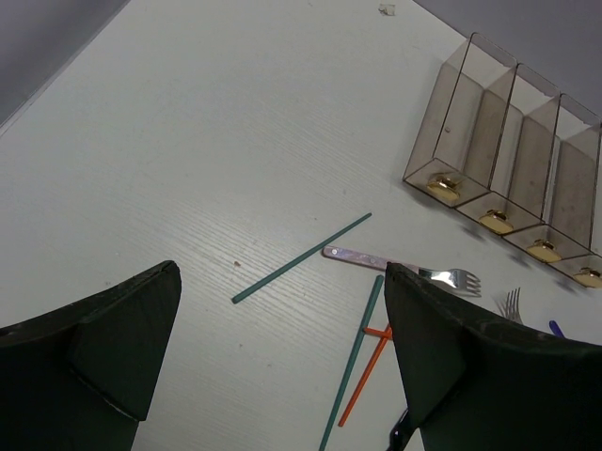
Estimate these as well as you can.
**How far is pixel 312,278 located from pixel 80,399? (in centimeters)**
I get 32 cm.

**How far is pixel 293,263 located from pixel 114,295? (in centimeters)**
I get 29 cm.

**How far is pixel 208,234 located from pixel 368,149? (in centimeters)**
I get 23 cm.

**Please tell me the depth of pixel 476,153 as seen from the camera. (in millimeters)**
Close to 511 mm.

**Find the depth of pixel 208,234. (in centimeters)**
Roughly 38 cm.

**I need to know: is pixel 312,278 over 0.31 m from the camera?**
Yes.

